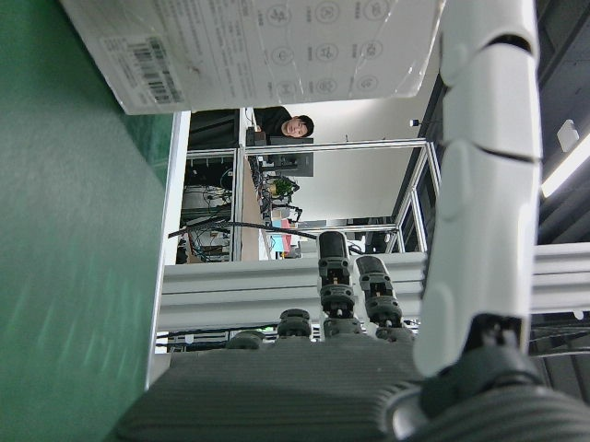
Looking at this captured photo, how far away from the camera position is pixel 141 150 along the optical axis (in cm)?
23.7

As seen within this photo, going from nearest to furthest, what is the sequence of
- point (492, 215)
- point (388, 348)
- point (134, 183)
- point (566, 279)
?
point (492, 215), point (388, 348), point (134, 183), point (566, 279)

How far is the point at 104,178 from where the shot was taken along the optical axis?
0.19 metres

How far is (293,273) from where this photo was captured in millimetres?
411

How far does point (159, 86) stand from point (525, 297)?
0.18m

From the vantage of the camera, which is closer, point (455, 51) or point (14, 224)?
point (455, 51)

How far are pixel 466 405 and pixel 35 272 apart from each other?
12.7cm

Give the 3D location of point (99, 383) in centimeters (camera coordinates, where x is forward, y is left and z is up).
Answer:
(17.7, 8.2, -6.6)

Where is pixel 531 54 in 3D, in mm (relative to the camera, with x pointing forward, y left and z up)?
(86, -47, 34)

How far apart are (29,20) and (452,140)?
0.14m

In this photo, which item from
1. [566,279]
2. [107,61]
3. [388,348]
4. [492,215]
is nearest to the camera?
[492,215]

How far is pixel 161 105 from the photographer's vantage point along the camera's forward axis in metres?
0.22

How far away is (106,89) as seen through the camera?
0.19 meters

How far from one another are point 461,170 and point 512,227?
0.046 feet

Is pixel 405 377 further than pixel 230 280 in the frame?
No

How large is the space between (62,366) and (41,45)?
0.11 m

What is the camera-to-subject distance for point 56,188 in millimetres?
148

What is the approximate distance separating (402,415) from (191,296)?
0.35m

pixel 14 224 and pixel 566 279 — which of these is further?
pixel 566 279

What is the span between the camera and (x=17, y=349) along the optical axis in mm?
123

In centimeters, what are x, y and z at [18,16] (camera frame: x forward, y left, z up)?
(13.1, 8.6, 6.5)

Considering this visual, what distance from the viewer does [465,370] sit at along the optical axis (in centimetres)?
7.5

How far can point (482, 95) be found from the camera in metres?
0.08
